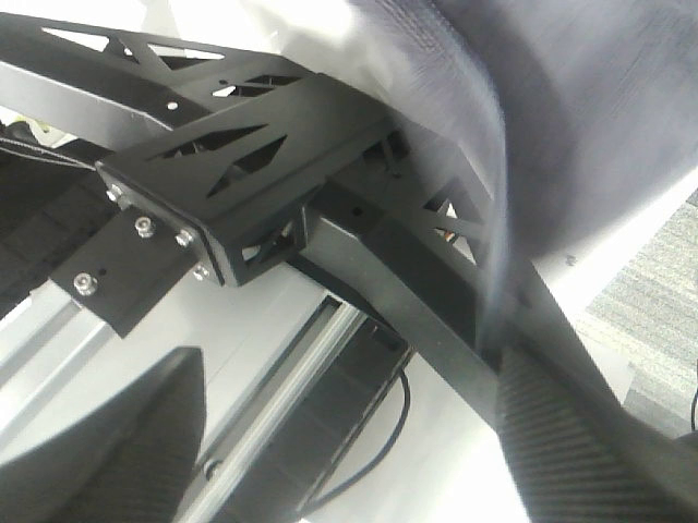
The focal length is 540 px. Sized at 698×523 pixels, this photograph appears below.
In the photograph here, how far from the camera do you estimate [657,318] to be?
94.7cm

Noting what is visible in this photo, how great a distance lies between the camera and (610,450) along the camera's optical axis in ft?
0.252

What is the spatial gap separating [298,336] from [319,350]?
0.014 metres

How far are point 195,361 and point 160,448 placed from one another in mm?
22

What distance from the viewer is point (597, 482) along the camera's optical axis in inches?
3.13

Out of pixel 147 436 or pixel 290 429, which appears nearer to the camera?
pixel 147 436

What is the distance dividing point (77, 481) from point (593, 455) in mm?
71

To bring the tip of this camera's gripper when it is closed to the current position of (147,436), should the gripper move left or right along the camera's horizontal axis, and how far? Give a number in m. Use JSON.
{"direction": "left", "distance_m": 0.033}

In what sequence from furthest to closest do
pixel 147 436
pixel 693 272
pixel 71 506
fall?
pixel 693 272, pixel 147 436, pixel 71 506

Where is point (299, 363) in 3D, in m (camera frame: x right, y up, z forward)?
(-0.028, -0.069, 0.312)

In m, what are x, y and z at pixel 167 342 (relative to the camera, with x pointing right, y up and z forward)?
(-0.090, -0.049, 0.270)

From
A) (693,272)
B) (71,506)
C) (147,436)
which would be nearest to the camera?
(71,506)

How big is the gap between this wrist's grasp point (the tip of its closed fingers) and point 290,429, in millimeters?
201

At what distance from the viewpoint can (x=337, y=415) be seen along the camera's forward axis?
0.310 m

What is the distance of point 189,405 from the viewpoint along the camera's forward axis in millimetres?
111

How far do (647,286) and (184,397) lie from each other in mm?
973

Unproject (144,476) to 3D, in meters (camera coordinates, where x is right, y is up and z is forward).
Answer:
(-0.034, -0.039, 0.091)

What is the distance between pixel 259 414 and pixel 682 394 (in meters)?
0.989

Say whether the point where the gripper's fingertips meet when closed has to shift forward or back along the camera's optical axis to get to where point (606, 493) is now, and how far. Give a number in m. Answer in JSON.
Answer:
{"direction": "back", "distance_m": 0.043}

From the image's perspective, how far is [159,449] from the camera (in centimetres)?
9.6

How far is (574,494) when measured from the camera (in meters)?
0.087

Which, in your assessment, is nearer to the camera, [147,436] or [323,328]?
[147,436]

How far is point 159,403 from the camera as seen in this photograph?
95mm

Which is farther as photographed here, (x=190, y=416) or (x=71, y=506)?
(x=190, y=416)

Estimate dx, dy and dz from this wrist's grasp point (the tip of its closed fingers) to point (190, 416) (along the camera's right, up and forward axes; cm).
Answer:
(-3.3, -0.4, -0.8)

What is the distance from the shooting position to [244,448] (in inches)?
11.48
